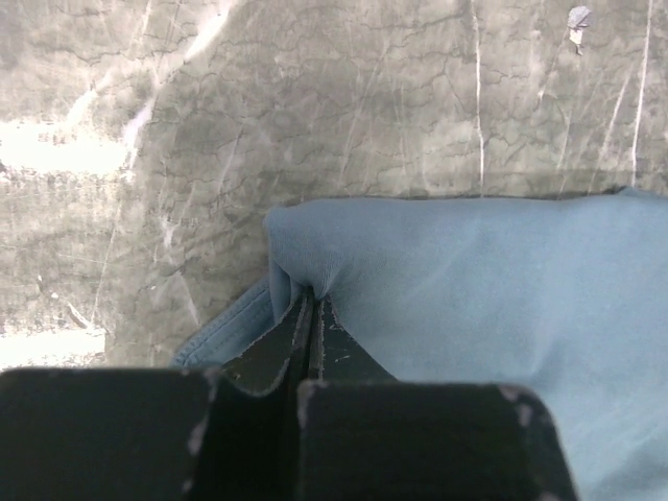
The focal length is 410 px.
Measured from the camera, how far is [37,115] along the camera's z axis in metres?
0.119

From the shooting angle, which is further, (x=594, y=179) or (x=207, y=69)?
(x=594, y=179)

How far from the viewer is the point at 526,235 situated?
0.170m

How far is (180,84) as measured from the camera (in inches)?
5.11

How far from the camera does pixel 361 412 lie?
0.103 ft

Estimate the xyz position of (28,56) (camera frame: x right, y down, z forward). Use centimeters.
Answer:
(-8.6, -5.6, 11.5)

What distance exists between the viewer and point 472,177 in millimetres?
176

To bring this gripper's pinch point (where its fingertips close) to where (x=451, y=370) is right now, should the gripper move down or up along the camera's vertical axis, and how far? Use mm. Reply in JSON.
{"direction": "down", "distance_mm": 32}

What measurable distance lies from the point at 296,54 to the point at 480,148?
0.086 m

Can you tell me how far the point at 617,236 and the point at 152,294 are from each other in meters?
0.200

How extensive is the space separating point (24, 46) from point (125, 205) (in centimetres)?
5.0

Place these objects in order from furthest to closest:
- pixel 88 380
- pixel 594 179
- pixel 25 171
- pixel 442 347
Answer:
pixel 594 179
pixel 442 347
pixel 25 171
pixel 88 380

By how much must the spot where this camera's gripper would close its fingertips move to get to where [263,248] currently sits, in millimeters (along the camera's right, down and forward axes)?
(-20, -19, 2)

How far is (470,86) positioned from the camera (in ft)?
0.545

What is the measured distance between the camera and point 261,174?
5.70 inches

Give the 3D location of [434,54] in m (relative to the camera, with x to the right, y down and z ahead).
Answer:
(0.040, -0.077, 0.158)

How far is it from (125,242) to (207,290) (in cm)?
3.1

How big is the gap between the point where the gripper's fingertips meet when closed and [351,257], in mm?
21

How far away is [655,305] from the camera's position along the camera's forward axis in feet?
0.663

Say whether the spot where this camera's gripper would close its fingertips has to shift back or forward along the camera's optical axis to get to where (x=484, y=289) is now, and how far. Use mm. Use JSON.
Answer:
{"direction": "forward", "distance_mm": 20}

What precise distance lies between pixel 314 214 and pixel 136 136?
6.3cm

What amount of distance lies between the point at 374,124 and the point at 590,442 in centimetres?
19.9

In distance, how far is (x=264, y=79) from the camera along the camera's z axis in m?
0.138

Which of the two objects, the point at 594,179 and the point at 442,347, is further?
the point at 594,179

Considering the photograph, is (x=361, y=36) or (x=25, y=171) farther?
(x=361, y=36)

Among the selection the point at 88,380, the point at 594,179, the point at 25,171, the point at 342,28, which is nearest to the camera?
the point at 88,380

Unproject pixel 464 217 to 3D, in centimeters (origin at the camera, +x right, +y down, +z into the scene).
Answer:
(5.2, -1.4, 16.0)
